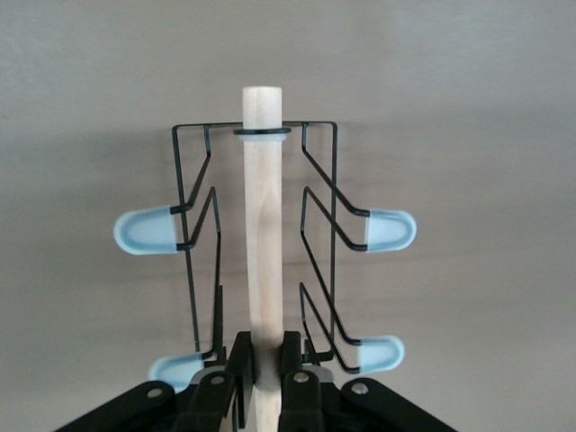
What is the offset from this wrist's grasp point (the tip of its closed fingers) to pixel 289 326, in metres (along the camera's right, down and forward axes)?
(0.009, 0.056, 0.222)

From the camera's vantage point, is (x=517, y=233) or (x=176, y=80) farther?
(x=517, y=233)

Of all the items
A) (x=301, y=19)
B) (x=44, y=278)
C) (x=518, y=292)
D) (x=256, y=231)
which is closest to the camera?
(x=256, y=231)

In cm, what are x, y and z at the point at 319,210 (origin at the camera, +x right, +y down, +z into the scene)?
(2.8, -1.0, 34.3)

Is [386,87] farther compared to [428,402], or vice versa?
[428,402]

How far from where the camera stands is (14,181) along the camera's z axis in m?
0.32

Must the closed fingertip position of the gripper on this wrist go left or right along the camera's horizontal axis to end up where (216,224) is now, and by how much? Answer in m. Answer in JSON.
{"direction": "left", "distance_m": 0.062}

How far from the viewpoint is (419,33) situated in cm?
29.2

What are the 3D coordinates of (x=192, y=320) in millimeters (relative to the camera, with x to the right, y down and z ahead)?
(-108, 110, 380)

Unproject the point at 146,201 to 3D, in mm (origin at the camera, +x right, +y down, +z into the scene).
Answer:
(-137, -18, 329)

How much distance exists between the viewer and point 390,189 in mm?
339

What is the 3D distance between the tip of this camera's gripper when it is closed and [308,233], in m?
0.20

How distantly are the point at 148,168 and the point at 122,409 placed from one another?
0.25 m

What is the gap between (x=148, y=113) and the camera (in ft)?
0.99

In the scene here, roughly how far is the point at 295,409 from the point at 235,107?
26.2 centimetres

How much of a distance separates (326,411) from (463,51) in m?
0.31

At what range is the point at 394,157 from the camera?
1.077 ft

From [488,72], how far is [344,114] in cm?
13.2

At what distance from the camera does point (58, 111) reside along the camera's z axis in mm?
297

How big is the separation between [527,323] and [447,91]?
0.960 ft

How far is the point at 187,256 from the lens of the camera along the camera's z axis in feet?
1.15

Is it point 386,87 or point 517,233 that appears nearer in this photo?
point 386,87

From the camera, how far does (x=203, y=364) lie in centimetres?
16.6

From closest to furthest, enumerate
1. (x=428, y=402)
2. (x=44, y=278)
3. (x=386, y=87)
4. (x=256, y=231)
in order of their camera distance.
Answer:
(x=256, y=231) → (x=386, y=87) → (x=44, y=278) → (x=428, y=402)

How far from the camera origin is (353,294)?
0.38 metres

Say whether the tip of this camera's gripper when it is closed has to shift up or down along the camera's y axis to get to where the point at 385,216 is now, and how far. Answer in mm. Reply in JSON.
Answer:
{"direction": "up", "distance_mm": 64}

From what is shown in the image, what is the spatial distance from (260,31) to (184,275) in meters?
0.24
